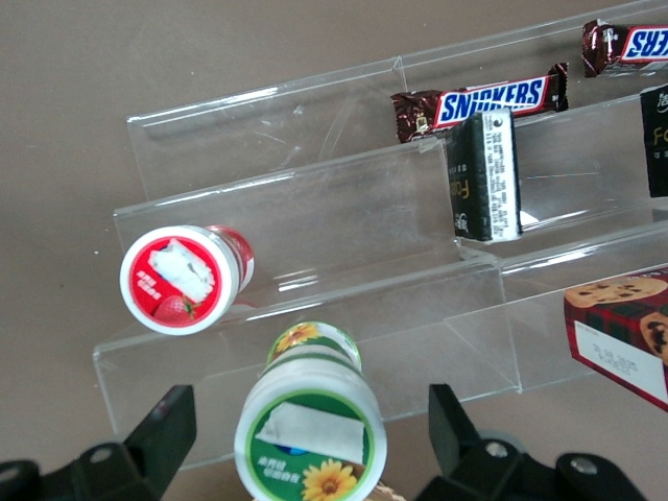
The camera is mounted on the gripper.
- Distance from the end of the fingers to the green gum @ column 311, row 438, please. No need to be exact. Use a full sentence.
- The straight-line distance between the gripper tips and the green gum @ column 311, row 438 is 2cm.
